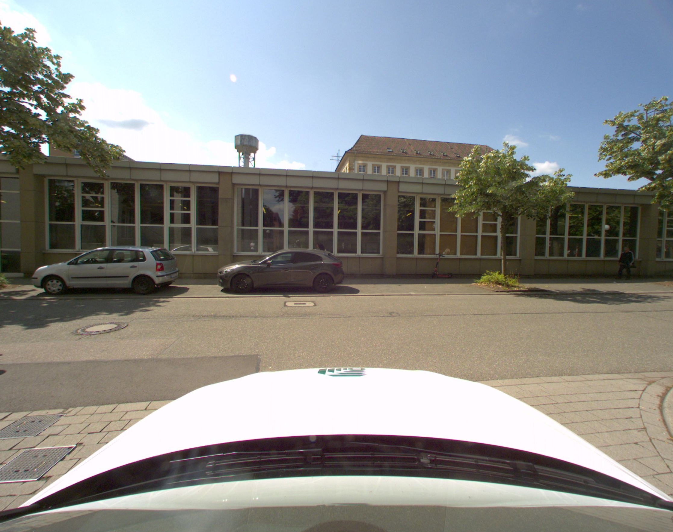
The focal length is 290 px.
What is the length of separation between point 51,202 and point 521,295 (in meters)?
19.4

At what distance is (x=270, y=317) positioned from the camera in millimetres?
6450

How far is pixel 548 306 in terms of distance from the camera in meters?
8.09

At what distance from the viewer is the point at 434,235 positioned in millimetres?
14965

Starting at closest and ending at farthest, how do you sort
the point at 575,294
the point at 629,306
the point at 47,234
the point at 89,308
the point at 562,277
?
the point at 89,308 < the point at 629,306 < the point at 575,294 < the point at 47,234 < the point at 562,277

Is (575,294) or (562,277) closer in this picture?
(575,294)

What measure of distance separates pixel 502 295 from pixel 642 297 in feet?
15.8

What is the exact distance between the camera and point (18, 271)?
12.6 metres

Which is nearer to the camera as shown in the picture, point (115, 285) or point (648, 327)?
point (648, 327)

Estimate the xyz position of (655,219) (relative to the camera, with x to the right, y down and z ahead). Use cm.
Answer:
(1786, -260, 1614)

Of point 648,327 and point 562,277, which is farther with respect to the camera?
point 562,277

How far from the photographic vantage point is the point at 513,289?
11008mm

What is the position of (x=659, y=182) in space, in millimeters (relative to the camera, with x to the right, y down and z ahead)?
(13339, -3390, 11886)

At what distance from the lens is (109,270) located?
8926 millimetres

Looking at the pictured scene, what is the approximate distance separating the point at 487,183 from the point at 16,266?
20232 millimetres

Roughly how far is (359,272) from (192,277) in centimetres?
767

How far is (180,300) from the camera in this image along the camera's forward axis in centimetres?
855

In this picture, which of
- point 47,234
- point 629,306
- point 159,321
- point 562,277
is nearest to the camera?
point 159,321

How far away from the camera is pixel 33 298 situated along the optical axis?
8.45 metres

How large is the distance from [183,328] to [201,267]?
8259mm

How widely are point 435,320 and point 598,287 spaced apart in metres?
10.8

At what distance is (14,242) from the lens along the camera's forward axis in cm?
1377

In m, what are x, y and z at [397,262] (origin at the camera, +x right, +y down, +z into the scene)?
(3.05, -0.19, 14.53)
